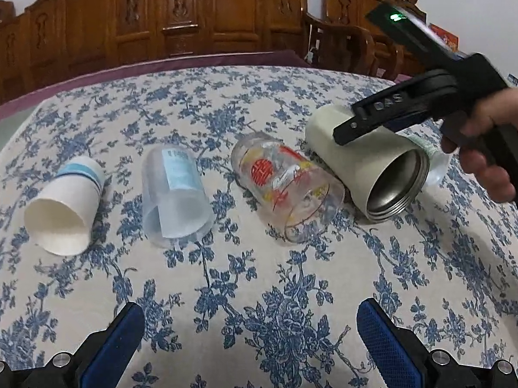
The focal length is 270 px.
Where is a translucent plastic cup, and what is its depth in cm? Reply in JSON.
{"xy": [174, 198], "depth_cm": 19.4}
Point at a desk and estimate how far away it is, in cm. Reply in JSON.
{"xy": [252, 280], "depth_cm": 21.0}
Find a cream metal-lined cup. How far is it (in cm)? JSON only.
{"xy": [369, 168], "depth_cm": 21.7}
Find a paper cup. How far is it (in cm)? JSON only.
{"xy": [64, 211], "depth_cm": 18.1}
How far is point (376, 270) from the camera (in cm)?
22.3
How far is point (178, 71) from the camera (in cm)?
52.3
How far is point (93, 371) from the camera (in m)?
0.064
